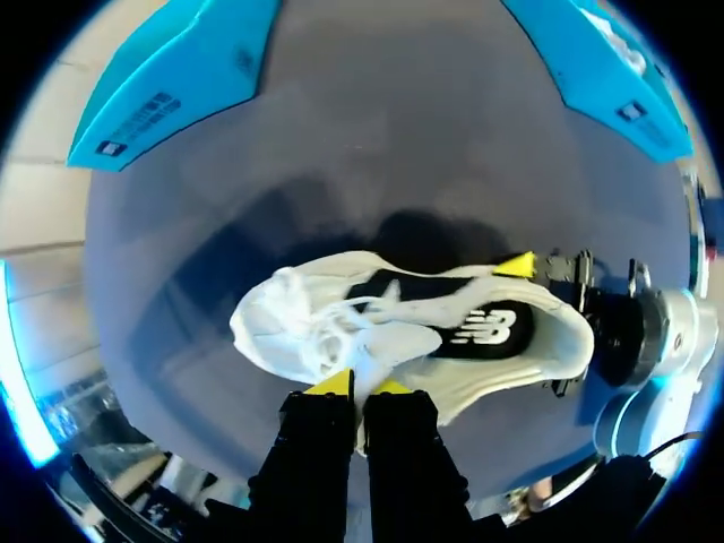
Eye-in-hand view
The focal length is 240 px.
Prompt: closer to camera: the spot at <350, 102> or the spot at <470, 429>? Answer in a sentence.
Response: The spot at <350, 102> is nearer.

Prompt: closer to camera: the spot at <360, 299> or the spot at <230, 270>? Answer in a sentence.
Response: The spot at <360, 299> is nearer.

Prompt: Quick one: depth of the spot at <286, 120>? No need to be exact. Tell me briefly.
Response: Estimated at 210 millimeters.

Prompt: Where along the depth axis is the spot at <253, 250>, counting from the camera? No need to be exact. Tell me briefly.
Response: Roughly 231 millimeters.

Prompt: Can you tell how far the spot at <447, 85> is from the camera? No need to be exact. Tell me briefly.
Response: Maybe 186 millimeters.

